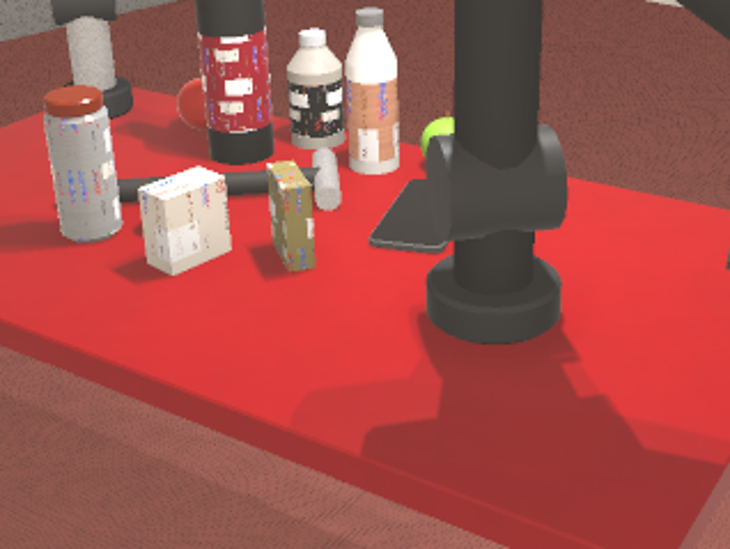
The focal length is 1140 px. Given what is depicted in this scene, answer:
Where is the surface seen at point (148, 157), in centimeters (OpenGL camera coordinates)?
(-25.4, 13.8, -133.0)

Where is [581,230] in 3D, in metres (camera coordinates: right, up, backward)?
(0.213, 0.043, -1.116)

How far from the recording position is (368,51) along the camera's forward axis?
1.20 metres

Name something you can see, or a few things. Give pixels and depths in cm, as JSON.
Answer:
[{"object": "bottle", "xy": [373, 97], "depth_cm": 121.8}, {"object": "box", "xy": [290, 214], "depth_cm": 103.4}, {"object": "jar", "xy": [81, 164], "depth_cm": 108.8}]

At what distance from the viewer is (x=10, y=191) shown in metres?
1.25

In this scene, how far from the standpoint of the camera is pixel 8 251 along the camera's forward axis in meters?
1.12

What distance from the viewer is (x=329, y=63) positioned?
1.30 metres

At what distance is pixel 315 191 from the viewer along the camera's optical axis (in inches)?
46.43

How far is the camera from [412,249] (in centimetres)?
108.6

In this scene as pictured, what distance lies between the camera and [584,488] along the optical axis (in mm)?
771

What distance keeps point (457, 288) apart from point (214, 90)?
1.489 ft

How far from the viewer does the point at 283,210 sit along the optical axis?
1033 mm
